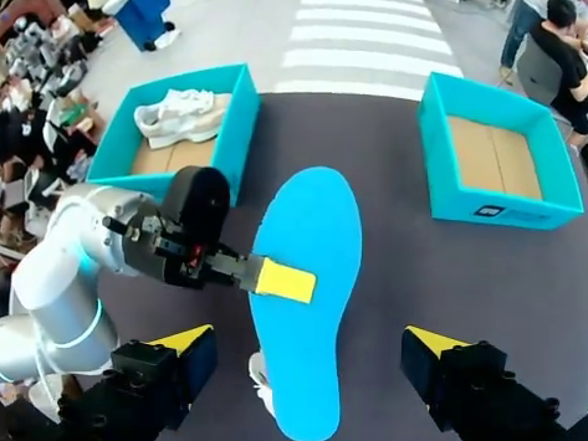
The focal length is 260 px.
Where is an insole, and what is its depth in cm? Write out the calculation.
Location: (310, 229)
Endpoints: (248, 296), (343, 309)
Size in the image = √((343 - 248)² + (309 - 296)²) = 96 px
Physical size ≈ 7.4 cm
Depth = focal length × physical size / size in the image = 260 × 7.4 / 96 = 20.0 cm
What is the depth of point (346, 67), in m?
1.637
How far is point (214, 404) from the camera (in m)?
0.430
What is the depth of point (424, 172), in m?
0.526
